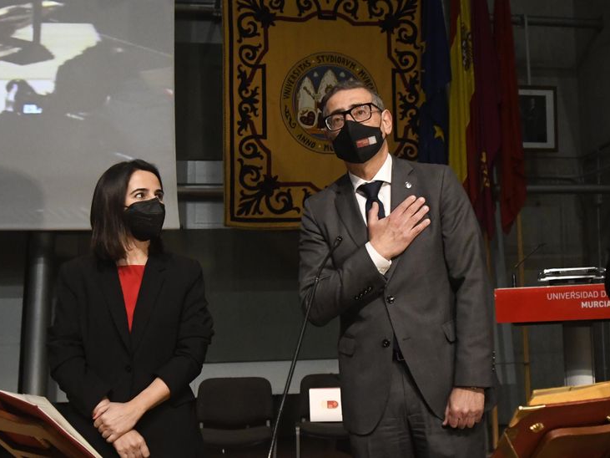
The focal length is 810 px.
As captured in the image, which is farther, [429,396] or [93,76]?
[93,76]

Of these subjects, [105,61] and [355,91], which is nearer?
[355,91]

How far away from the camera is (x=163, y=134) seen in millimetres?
5748

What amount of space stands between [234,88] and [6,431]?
4.34 m

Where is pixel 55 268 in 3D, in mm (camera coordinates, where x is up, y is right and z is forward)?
(-301, -1894, 6221)

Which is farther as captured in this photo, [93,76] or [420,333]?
[93,76]

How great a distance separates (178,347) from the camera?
8.00 feet

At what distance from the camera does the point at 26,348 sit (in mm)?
5981

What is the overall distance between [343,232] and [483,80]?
4254 millimetres

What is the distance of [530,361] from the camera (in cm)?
719

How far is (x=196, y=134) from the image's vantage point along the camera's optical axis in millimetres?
6689

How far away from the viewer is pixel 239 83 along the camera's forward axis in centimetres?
609

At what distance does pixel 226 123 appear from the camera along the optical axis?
6052mm

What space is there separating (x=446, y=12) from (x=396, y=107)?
131cm

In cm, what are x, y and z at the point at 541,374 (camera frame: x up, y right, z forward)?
(-131, 212, 718)

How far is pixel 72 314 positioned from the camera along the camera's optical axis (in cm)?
240

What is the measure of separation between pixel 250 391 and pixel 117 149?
1.95 metres

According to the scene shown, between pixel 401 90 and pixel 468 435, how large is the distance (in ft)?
14.8

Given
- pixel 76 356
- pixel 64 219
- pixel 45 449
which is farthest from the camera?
pixel 64 219

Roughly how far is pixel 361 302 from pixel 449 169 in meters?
0.49

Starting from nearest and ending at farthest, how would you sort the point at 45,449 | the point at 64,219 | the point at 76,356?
the point at 45,449 → the point at 76,356 → the point at 64,219

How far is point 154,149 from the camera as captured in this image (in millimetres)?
5730

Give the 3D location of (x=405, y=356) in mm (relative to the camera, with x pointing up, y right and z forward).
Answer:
(-325, 256, 2052)
